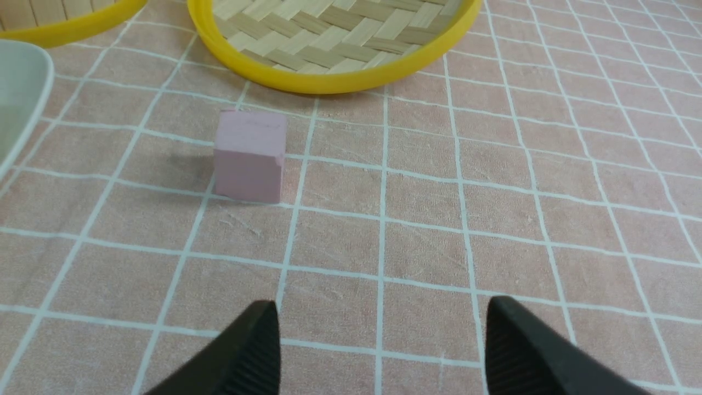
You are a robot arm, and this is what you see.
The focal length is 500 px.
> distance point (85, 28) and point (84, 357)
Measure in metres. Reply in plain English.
Around 0.248 m.
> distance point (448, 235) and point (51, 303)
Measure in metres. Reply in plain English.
Around 0.194 m.
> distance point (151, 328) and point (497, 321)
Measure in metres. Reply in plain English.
Around 0.163 m.
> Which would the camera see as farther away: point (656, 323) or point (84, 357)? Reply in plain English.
It would be point (656, 323).
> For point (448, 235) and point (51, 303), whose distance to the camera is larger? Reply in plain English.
It would be point (448, 235).
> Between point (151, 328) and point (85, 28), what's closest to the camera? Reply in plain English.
That would be point (151, 328).
